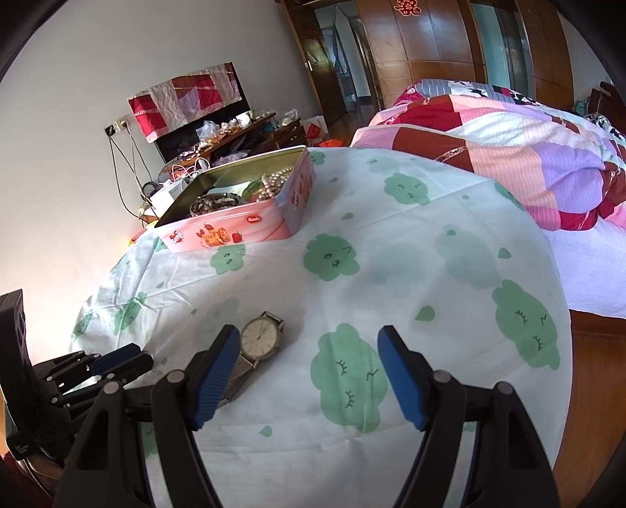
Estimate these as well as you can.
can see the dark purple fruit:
no
depth of the spot at x=452, y=243:
167 millimetres
watch (x, y):
x=260, y=340
